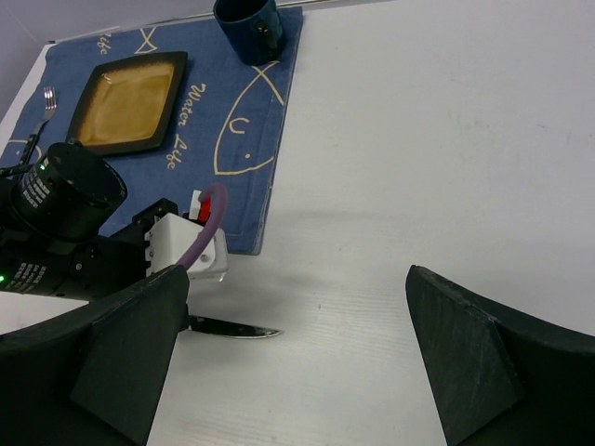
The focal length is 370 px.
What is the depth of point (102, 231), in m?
0.501
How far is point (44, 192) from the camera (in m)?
0.216
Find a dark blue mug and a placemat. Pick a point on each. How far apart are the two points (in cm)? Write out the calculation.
Dark blue mug: pixel (251, 22), depth ~ 49.6 cm
Placemat: pixel (226, 143), depth ~ 51.2 cm
Offset across the image ~ 16.6 cm
Depth offset = 51.2 - 49.6 = 1.6 cm
Total distance = sqrt(offset across the image**2 + depth offset**2) = sqrt(16.6**2 + 1.6**2) = 16.7 cm
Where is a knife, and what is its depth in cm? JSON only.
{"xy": [201, 324], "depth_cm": 41.6}
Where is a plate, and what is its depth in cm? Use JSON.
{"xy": [123, 113], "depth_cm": 60.1}
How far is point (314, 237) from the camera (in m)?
0.424
